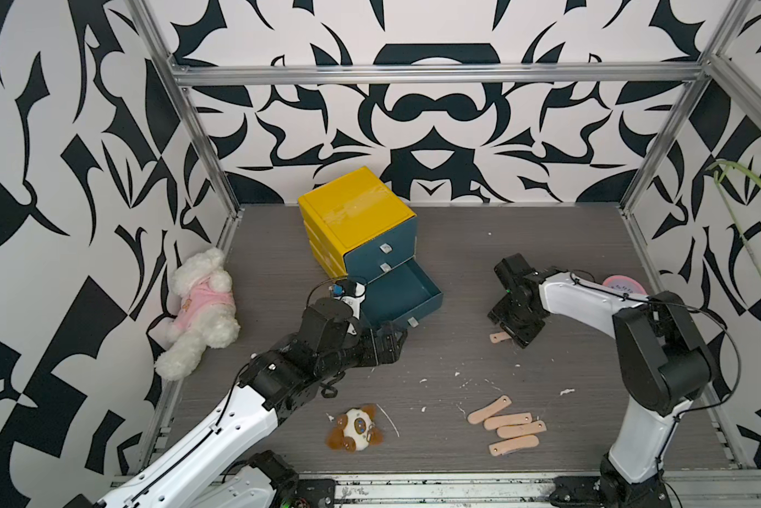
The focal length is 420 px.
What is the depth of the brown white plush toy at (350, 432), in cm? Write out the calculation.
Real span ≈ 10.0 cm
Edge pixels: (326, 440), (373, 423)
Apparent span = √((373 − 326)² + (440 − 423)²) = 50 px
Depth = focal length × real span / apparent span = 420 × 10.0 / 50 = 84.0 cm
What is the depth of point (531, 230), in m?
1.20
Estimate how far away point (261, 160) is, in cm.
114.2
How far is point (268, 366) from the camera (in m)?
0.55
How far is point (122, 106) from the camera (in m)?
0.81
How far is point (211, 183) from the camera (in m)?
1.16
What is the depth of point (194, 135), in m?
1.04
